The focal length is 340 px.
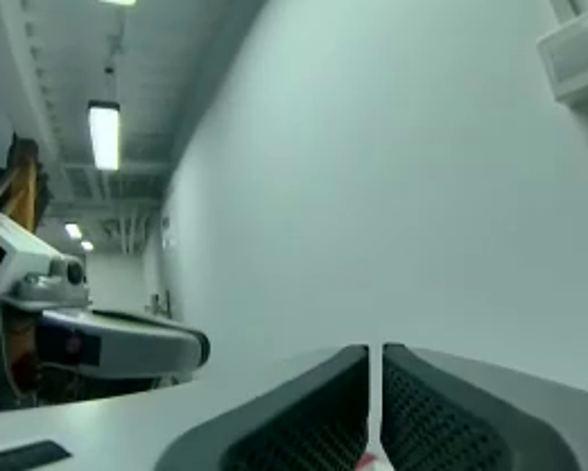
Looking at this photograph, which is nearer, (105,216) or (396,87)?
(396,87)

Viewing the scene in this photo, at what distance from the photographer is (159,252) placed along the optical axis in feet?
13.716

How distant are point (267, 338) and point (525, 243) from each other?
1.012 m

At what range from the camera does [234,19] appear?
1.556m

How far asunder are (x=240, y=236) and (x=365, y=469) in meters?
1.051

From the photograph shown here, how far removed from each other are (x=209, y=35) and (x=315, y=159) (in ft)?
5.288

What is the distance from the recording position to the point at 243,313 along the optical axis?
1.488 metres

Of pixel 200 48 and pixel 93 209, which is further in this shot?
pixel 93 209

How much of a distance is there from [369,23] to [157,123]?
286.8 cm

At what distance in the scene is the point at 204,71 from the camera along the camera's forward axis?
2.130 metres

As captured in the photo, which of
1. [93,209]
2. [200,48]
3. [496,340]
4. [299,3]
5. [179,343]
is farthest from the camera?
[93,209]

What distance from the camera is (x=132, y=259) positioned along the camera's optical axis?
215.46 inches

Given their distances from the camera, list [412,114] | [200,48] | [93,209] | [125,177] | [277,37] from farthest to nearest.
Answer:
1. [93,209]
2. [125,177]
3. [200,48]
4. [277,37]
5. [412,114]

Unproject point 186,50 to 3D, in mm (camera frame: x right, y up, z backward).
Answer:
(-759, 1191, -2093)

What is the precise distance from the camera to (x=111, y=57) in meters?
2.046

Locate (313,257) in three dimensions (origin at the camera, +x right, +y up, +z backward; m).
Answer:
(0.050, -0.058, -0.919)

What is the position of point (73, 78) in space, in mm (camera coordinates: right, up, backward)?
(-1645, 1059, -2201)

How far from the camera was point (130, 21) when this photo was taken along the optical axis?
1.744 metres

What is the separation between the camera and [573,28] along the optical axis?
0.255 metres

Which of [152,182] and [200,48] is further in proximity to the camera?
[152,182]

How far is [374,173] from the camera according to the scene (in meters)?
0.669

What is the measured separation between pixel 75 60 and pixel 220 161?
4.597 ft

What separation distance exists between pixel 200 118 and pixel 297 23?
55.75 inches
